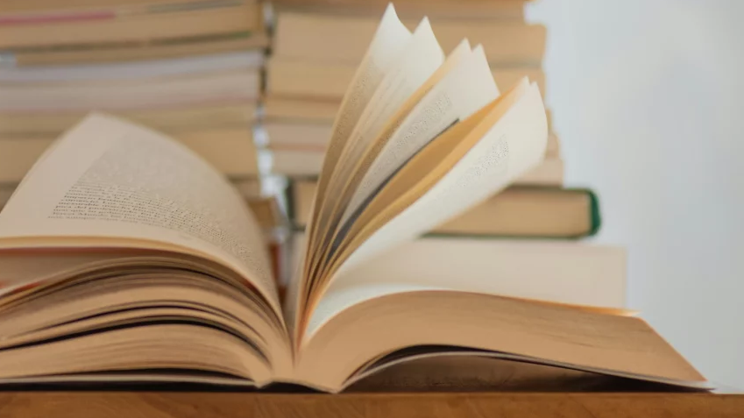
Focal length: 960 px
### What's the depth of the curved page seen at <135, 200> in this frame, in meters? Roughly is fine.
That's 0.33 m.

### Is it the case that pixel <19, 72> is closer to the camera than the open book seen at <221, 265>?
no

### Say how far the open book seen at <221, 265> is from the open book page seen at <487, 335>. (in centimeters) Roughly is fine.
Roughly 9 cm in a straight line.

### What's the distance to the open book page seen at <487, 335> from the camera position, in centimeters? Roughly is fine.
About 31 cm.

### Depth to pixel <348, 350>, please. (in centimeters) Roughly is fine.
Maybe 31 cm.

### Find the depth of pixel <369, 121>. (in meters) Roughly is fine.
The camera is 0.34 m from pixel <369, 121>.

